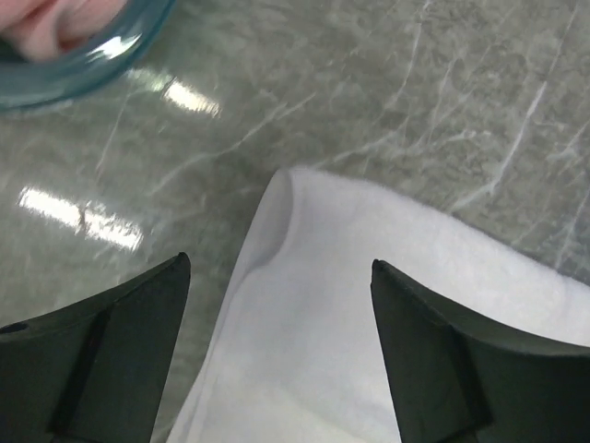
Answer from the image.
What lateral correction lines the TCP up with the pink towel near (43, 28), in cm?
Looks like 10.8 centimetres left.

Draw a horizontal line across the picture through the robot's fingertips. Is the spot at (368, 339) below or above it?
The spot at (368, 339) appears below the robot's fingertips in the picture.

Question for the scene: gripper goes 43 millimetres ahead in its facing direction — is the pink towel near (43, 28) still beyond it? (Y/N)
Y.

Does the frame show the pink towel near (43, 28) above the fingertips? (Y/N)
Y.

